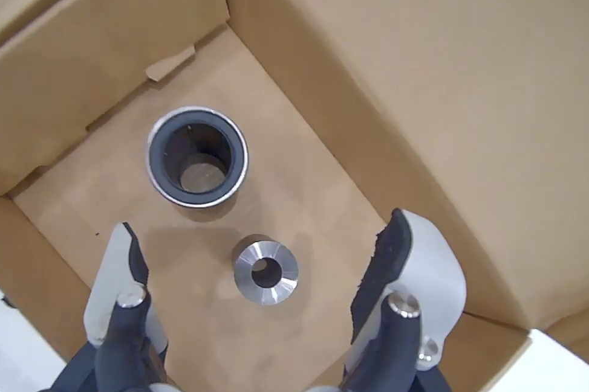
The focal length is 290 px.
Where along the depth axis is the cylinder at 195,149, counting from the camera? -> 0.176 m
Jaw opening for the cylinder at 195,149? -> 0.049 m
